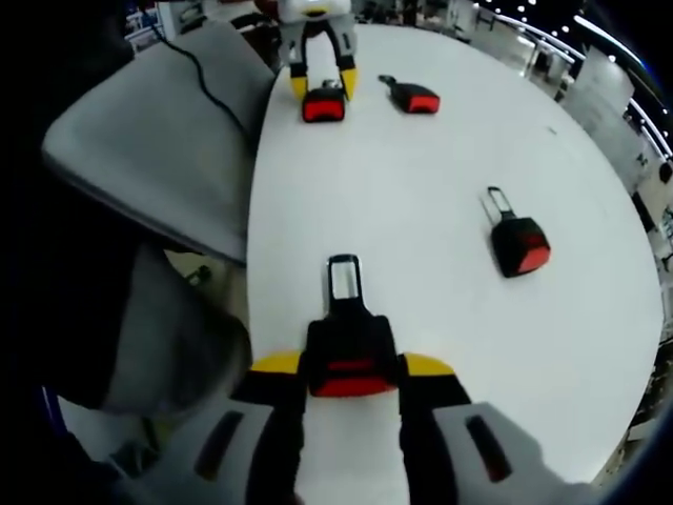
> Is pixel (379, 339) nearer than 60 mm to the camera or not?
no
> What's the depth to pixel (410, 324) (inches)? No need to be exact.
Looks like 6 in.
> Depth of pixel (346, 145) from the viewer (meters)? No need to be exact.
0.21 m.
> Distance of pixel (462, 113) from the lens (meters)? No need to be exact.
That's 0.25 m.
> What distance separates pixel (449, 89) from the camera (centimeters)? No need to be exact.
Somewhere near 30 cm.
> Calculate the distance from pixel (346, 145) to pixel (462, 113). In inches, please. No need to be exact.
It comes to 8 in.
